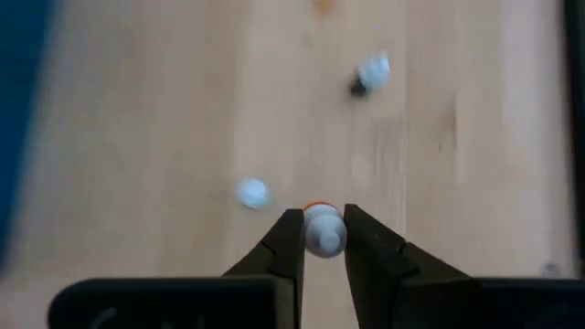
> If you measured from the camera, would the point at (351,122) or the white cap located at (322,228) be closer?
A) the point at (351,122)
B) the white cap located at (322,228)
B
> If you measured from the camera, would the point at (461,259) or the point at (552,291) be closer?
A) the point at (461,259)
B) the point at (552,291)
B
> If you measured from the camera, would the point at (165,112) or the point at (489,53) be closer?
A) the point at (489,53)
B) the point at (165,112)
B
